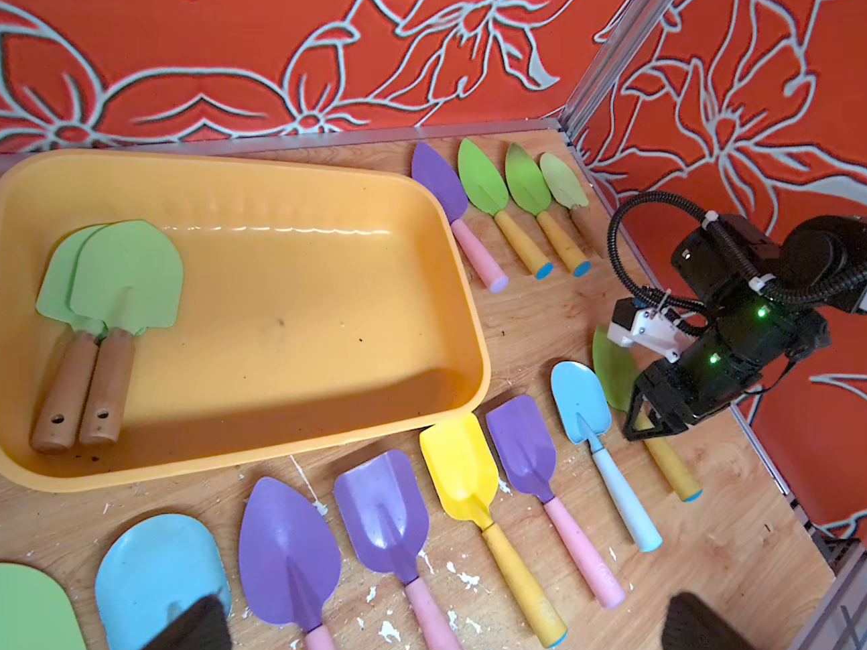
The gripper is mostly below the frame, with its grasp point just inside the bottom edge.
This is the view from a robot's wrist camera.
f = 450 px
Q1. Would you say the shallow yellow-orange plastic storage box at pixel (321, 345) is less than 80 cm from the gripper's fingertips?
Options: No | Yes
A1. Yes

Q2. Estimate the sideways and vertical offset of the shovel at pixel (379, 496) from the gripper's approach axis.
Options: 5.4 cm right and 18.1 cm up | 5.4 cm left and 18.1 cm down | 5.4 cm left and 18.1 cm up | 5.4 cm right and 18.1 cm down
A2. 5.4 cm left and 18.1 cm down

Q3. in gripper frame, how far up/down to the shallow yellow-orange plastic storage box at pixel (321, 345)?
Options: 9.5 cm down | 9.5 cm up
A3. 9.5 cm down

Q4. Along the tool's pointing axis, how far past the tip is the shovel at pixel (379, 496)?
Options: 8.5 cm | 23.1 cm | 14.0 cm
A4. 23.1 cm

